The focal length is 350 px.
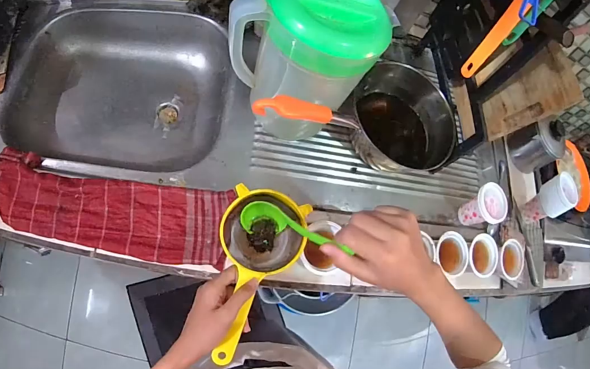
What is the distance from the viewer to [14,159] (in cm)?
44.3

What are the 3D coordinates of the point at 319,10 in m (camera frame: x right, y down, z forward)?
(0.037, -0.200, 0.369)

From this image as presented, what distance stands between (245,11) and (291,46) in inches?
2.68

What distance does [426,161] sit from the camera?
0.632m

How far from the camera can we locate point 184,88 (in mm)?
711

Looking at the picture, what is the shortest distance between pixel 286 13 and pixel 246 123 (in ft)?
0.825

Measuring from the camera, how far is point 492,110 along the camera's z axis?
1.694ft

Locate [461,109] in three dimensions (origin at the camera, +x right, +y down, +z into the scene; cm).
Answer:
(31.2, -12.9, 57.3)

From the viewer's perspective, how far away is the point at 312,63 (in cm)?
40.8

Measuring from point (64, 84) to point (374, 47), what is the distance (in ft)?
2.173

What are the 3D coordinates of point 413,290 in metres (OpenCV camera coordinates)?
(0.121, 0.102, 0.319)

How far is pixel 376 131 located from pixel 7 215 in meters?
0.666

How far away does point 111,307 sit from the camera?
3.913 ft

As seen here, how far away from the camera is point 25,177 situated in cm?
44.1

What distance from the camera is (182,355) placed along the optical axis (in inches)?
12.91

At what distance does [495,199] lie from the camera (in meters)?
0.582
